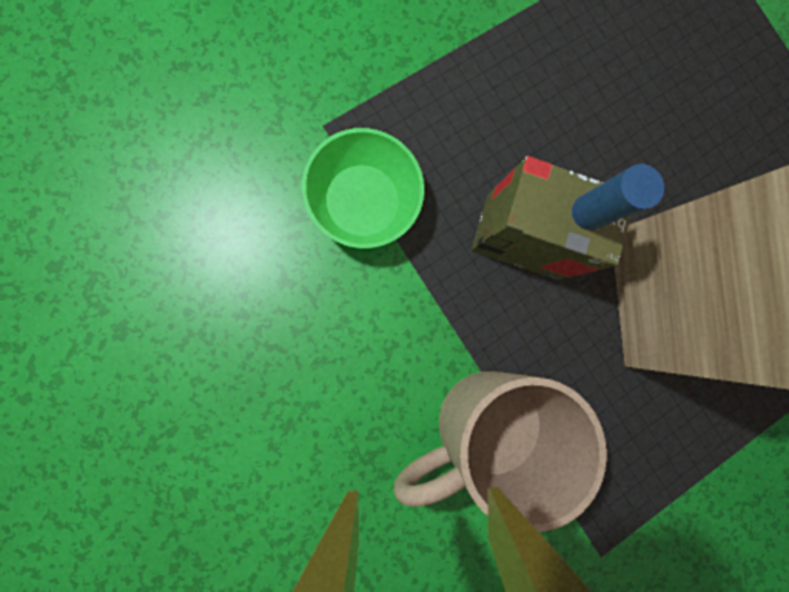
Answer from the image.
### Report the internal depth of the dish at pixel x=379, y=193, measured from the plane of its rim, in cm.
2.7 cm

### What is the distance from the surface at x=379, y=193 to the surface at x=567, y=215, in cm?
11.7 cm

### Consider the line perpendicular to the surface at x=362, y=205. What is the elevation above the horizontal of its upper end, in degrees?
90 degrees

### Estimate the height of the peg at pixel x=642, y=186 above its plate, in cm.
4.3 cm

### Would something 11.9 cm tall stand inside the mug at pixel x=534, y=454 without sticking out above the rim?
no

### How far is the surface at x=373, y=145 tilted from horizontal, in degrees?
71 degrees

